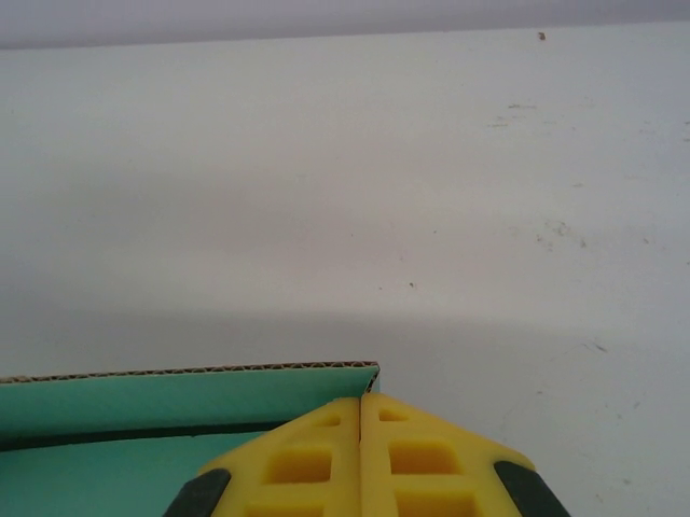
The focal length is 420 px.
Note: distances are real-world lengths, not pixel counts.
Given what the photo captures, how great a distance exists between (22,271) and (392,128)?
297 mm

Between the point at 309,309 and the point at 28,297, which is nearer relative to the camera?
the point at 309,309

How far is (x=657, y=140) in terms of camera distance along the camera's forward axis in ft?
0.973

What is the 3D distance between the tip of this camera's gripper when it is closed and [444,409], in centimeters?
12.4

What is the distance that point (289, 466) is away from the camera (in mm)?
72

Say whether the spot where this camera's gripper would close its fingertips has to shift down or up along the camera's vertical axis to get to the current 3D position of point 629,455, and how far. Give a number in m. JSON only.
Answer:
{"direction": "down", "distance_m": 0.049}

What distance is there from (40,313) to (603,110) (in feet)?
1.413

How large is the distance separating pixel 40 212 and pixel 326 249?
0.802 ft

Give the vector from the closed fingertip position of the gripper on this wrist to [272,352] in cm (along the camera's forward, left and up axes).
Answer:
(13.9, 4.2, -1.7)

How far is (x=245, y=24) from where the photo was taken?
1.537 feet

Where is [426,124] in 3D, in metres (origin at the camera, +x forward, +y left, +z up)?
(0.344, -0.065, 0.109)

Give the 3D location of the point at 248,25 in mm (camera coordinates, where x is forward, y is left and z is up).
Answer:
(469, 111, 262)

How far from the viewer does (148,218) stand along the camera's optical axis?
1.038ft

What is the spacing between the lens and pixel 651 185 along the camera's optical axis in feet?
0.892

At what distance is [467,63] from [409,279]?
254mm

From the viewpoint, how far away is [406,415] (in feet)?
0.263

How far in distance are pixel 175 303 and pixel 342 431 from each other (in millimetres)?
215

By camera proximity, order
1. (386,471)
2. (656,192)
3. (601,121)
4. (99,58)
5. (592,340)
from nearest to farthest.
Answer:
1. (386,471)
2. (592,340)
3. (656,192)
4. (601,121)
5. (99,58)

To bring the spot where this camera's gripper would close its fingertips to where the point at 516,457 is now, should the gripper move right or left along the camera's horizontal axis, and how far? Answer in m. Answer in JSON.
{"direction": "right", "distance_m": 0.025}

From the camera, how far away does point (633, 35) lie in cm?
38.6

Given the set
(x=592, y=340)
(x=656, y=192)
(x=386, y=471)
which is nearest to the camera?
(x=386, y=471)

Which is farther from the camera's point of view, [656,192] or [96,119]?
[96,119]

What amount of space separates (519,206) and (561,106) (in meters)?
0.122

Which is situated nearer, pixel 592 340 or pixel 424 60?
pixel 592 340

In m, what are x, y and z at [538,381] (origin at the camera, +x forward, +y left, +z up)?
(0.204, -0.093, -0.061)

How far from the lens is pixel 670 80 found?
0.337 metres

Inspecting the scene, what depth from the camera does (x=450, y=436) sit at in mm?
71
